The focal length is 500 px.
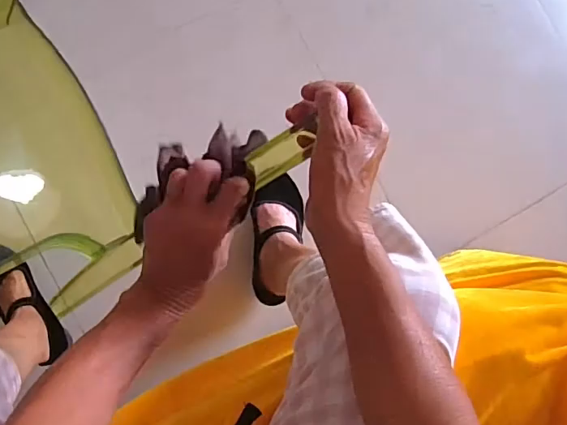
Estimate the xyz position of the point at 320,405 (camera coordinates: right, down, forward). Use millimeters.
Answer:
(34, 160, 396)

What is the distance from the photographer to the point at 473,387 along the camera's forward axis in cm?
41.9

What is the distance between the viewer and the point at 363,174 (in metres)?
0.361

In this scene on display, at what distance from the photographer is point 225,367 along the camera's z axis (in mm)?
674

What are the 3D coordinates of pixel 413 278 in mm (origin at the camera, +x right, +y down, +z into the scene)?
(107, 51, 395)

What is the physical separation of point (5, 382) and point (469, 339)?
49.8 centimetres

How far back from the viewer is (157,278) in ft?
1.391

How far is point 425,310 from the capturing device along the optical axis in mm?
375

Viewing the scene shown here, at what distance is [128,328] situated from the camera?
0.391 metres

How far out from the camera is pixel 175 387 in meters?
0.661

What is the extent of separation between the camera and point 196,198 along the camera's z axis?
1.394ft

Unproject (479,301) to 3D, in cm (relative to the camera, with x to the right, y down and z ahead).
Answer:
(20.9, 8.5, 49.1)

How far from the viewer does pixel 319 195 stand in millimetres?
356
